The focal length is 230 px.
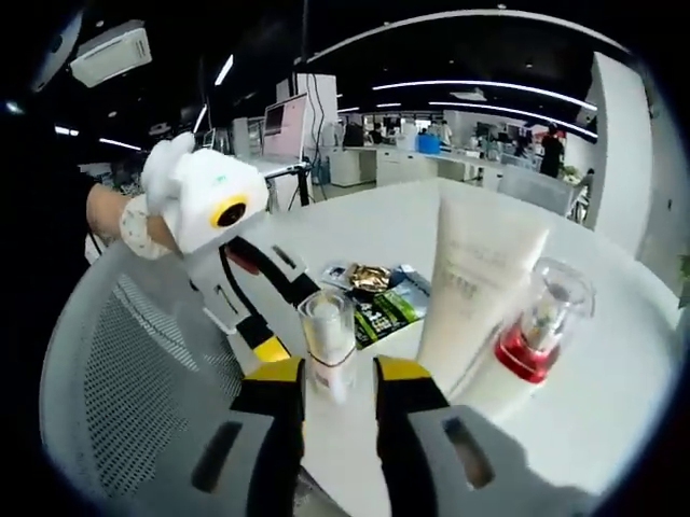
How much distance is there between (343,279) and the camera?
351 millimetres

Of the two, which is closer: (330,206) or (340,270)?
(340,270)

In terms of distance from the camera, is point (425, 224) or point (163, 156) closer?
point (163, 156)

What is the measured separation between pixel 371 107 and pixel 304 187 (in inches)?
204.77

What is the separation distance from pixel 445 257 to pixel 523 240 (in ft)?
0.144

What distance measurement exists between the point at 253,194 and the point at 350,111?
5.925m

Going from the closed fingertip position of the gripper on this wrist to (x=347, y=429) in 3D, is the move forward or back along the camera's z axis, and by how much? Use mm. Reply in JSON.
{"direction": "forward", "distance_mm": 29}

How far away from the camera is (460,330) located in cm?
11.0

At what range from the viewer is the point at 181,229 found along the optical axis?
0.371 feet

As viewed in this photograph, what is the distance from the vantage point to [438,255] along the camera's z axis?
0.116m

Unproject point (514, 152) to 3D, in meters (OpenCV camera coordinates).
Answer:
(2.473, -1.494, 2.250)

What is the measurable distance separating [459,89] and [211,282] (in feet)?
19.403

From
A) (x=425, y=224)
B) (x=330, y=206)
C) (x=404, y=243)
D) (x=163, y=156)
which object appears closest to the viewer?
(x=163, y=156)

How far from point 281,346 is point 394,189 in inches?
31.79

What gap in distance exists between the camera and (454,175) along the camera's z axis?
3015mm

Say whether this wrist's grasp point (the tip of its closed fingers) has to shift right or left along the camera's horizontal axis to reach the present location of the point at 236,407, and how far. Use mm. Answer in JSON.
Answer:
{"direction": "left", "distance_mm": 47}

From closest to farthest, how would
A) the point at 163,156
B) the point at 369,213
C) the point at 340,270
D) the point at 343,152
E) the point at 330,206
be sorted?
the point at 163,156
the point at 340,270
the point at 369,213
the point at 330,206
the point at 343,152

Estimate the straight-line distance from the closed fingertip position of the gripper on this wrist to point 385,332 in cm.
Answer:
13.5

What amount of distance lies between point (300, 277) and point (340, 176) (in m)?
3.831

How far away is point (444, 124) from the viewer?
423.0cm

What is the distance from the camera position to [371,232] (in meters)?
0.504

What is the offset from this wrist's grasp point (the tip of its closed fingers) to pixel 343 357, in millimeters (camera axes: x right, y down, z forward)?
(-10, 15, 22)

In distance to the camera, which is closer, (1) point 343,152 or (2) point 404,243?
(2) point 404,243

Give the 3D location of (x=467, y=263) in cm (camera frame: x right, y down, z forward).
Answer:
(6.3, 0.3, 10.1)

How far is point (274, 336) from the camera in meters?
0.158

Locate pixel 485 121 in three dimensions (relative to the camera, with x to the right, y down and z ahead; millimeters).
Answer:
(3290, -3100, 3667)

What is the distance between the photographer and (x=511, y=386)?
0.255 feet
